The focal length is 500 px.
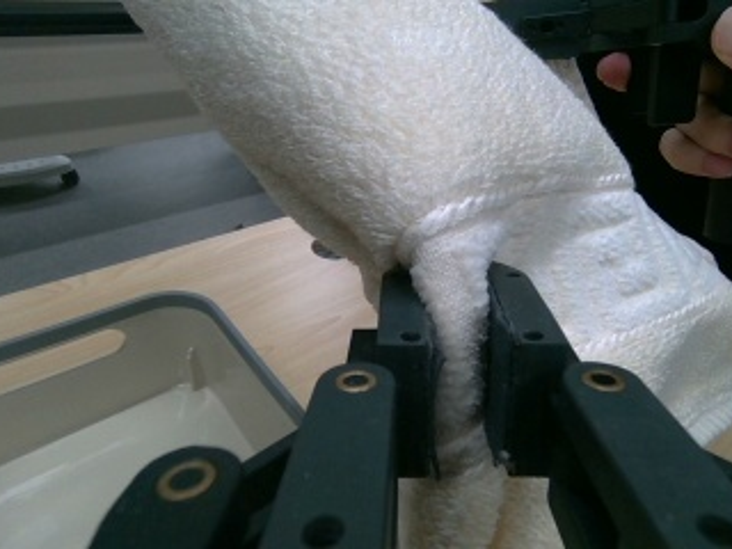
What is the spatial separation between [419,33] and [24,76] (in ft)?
4.548

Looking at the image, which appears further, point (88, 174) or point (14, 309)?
point (88, 174)

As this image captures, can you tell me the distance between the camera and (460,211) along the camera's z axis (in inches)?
3.81

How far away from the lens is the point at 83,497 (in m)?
0.324

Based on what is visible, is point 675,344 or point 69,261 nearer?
point 675,344

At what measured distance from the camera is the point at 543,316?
0.082 meters

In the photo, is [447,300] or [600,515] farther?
[447,300]

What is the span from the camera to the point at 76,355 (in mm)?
418

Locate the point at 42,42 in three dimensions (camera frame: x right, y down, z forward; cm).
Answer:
(-72.5, -52.3, 116.5)

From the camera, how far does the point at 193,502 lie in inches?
2.08

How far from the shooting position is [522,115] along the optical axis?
108mm

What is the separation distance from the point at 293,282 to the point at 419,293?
1.408 feet

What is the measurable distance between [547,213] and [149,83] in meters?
1.454

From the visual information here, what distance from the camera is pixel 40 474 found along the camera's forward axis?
0.334 meters

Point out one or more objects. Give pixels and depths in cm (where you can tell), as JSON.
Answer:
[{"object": "open grey plastic bin", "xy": [85, 344]}, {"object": "towel", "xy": [460, 353], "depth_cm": 9.1}]

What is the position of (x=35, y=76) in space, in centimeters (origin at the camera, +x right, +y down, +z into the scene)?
(-75.5, -45.5, 118.9)

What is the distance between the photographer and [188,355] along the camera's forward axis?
37.8 cm

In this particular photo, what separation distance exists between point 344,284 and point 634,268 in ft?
1.333
